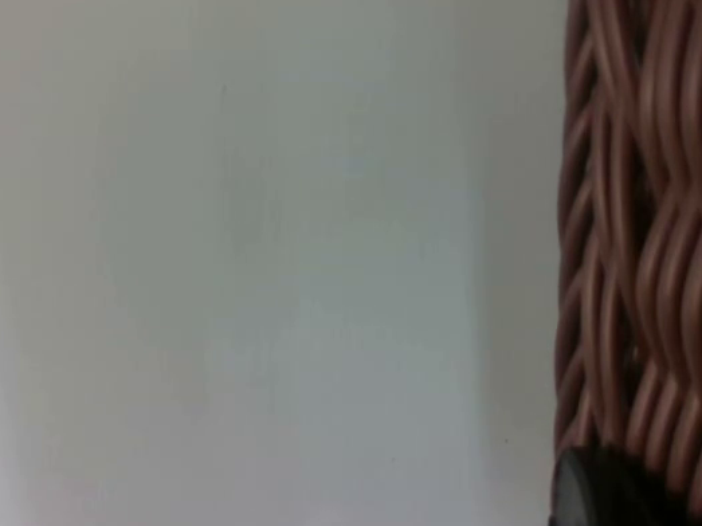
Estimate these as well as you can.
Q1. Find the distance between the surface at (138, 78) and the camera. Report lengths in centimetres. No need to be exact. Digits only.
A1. 21

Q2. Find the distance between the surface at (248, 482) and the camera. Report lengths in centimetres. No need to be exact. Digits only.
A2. 24

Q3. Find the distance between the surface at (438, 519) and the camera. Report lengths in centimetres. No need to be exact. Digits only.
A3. 27

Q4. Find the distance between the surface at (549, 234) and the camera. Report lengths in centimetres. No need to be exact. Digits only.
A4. 27

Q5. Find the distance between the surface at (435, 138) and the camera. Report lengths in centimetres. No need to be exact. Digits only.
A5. 25

